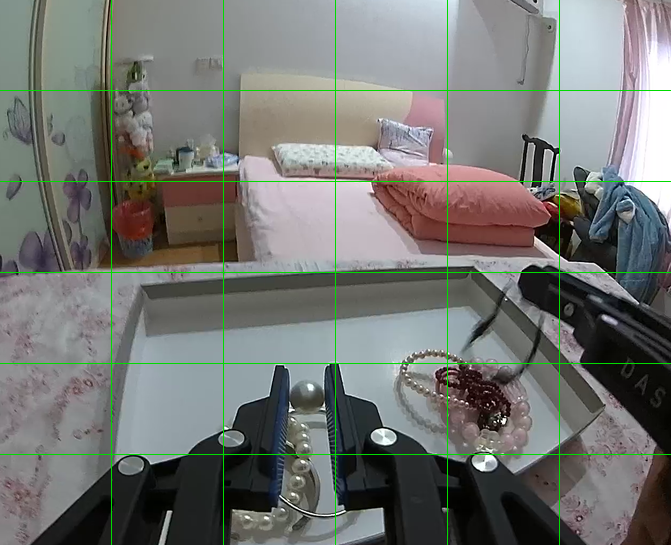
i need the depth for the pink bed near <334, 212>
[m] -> 1.36
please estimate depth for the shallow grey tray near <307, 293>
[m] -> 0.28
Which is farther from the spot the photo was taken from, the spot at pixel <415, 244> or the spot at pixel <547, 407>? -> spot at pixel <415, 244>
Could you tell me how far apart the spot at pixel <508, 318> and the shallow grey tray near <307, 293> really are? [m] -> 0.20
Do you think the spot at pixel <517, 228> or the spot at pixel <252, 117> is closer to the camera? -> spot at pixel <517, 228>
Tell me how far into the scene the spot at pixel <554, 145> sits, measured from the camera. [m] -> 2.38
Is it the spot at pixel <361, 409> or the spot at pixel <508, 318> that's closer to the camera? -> spot at pixel <361, 409>
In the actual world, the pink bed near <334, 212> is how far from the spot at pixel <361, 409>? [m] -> 1.30
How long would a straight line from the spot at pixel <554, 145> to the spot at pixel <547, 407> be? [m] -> 3.14
